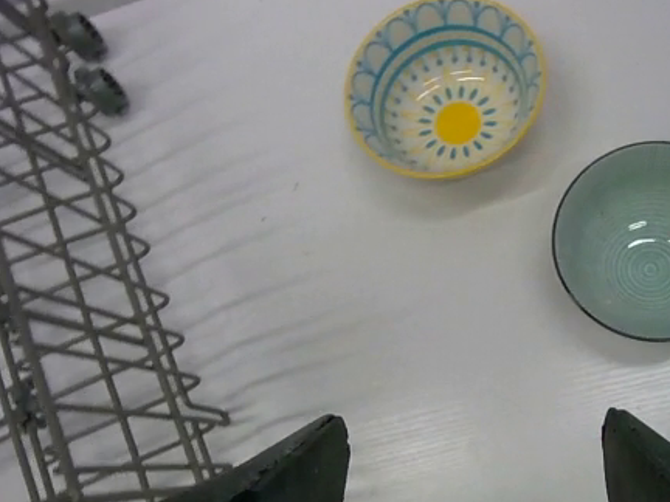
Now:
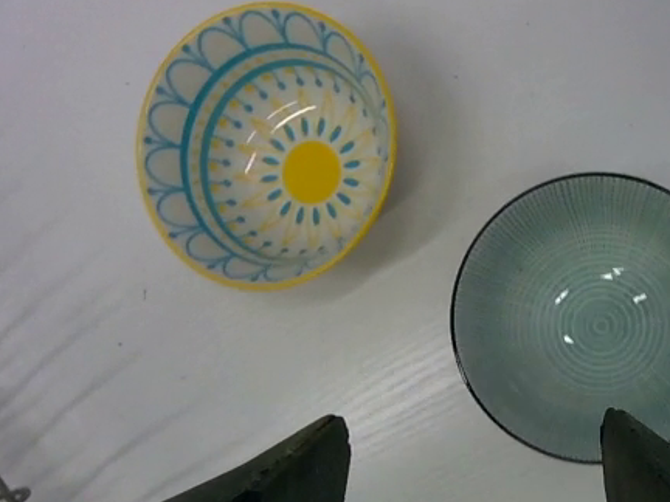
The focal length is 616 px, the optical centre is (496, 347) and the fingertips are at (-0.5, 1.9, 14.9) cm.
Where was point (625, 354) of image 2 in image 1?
[665, 291]
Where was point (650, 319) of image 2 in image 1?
out of view
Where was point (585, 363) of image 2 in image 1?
[634, 293]
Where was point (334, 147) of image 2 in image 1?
[479, 110]
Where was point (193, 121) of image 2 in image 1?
[389, 63]
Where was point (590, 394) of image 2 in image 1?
[635, 312]
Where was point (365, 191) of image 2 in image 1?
[495, 142]
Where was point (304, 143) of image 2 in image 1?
[458, 102]
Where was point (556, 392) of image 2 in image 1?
[609, 307]
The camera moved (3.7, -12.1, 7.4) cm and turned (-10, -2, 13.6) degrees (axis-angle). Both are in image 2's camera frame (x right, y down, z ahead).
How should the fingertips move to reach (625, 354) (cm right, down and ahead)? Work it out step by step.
Match in image 1: (665, 291)
Lens distortion: small
Corrected for the turn = (665, 291) rotated by (10, 2, -13.6) degrees = (663, 136)
Parallax in y = 136 - 354 = -218 px
Pixels from centre = 136 - 347 = -211 px
Depth = (focal length · move down - pixels from centre · move ahead) / parallax = (616 · (-12.1) - (-211) · 7.4) / (-218) = (-7453.6 - (-1561.4)) / (-218) = -5892.2 / (-218) = 27.0 cm
Right of the camera = (x - centre x) · depth / focal length = (625 - 496) · 27.0 / 616 = 5.7 cm
Down from the camera = (y - centre y) · depth / focal length = (354 - 347) · 27.0 / 616 = 0.3 cm
From the fingertips = (right, down, depth) - fingertips = (5.7, 0.3, 27.0) - (-0.5, 1.9, 14.9) = (6.2, -1.6, 12.1) cm
Would the fingertips close on that exact spot? no
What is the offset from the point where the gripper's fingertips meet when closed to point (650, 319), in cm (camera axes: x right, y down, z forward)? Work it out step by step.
Match in image 1: out of view, so can't triangulate
Estimated depth ≈ 26.7 cm
Right of the camera = (x - centre x) · depth / focal length = (650 - 496) · 26.7 / 616 = 6.7 cm
Down from the camera = (y - centre y) · depth / focal length = (319 - 347) · 26.7 / 616 = -1.2 cm
From the fingertips = (right, down, depth) - fingertips = (6.7, -1.2, 26.7) - (-0.5, 1.9, 14.9) = (7.2, -3.1, 11.8) cm
Would the fingertips close on that exact spot? no
